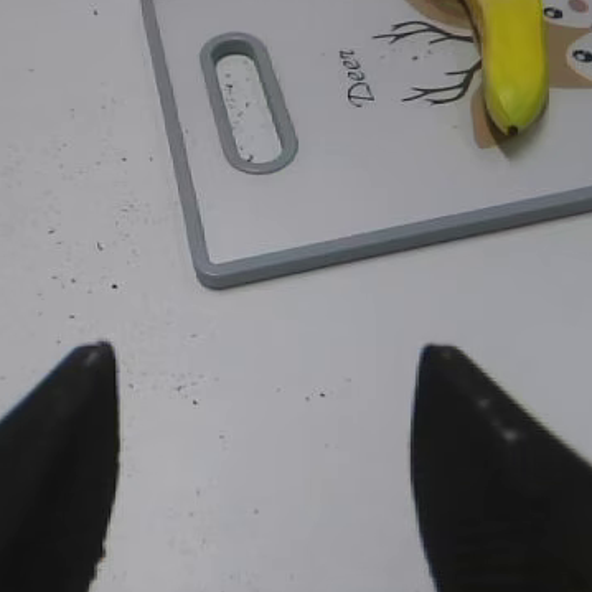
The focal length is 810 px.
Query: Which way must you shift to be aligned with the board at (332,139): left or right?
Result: Right
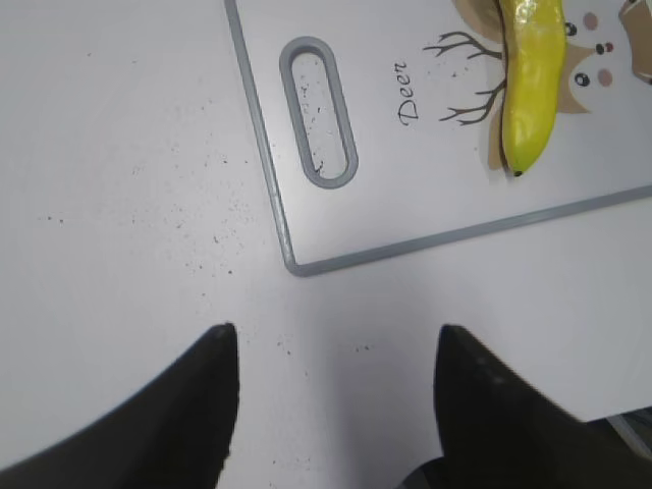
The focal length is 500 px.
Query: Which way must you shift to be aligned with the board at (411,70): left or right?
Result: Right
